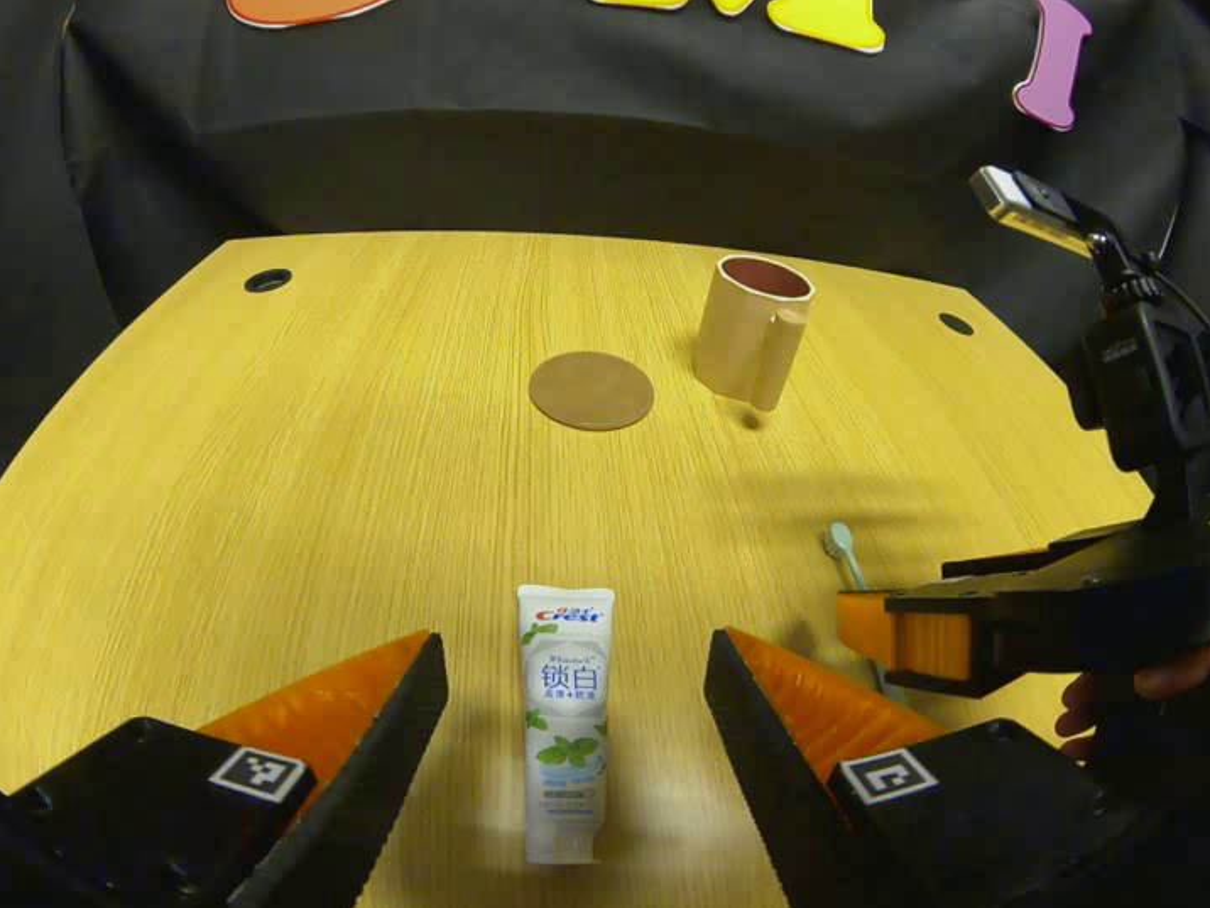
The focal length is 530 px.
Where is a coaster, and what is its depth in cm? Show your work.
Location: (588, 389)
Edge pixels: (529, 391), (653, 391)
Span in pixels = 653 - 529 = 124 px
True span ≈ 8.4 cm
Depth = focal length * true span / span in pixels = 530 * 8.4 / 124 = 35.9 cm
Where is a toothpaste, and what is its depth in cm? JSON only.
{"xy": [566, 631], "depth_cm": 20.8}
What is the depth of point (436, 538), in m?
0.261
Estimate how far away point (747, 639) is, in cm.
13.4
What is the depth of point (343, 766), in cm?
7.4
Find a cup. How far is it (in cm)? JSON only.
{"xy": [747, 344], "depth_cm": 33.9}
